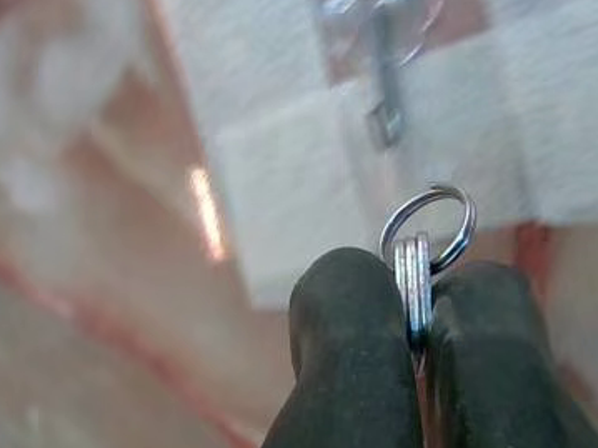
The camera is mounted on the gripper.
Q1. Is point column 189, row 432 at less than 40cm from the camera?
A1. Yep

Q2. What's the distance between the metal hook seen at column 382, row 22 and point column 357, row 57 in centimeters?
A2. Approx. 0.8cm

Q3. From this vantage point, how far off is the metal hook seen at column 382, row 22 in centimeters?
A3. Approx. 12.6cm

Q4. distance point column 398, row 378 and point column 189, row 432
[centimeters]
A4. Approx. 13.2cm

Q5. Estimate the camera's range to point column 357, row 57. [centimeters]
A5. Approx. 13.0cm

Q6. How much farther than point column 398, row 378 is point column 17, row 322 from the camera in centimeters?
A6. Approx. 13.8cm

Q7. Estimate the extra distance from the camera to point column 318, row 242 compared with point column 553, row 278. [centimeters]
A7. Approx. 2.2cm

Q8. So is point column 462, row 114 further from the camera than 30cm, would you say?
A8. Nope

